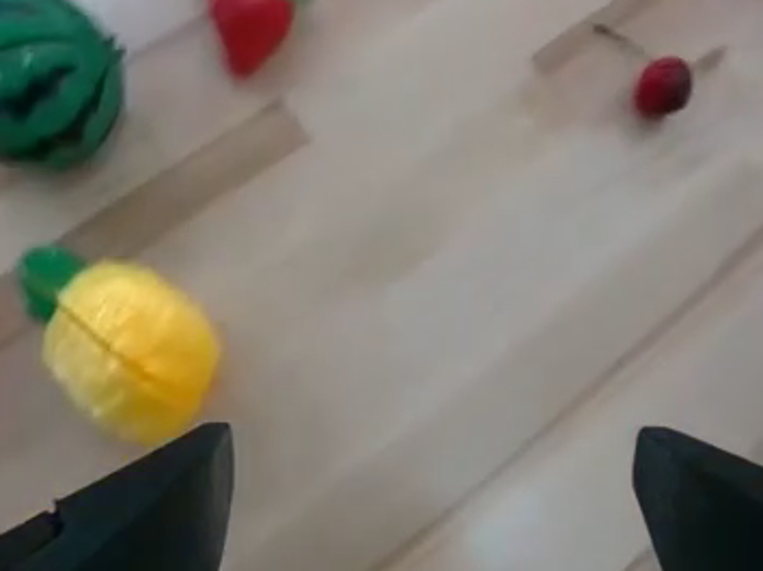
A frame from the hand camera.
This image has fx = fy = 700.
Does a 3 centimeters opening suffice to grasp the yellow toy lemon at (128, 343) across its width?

Nope.

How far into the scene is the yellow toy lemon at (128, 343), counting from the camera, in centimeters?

Looks like 21.0 centimeters.

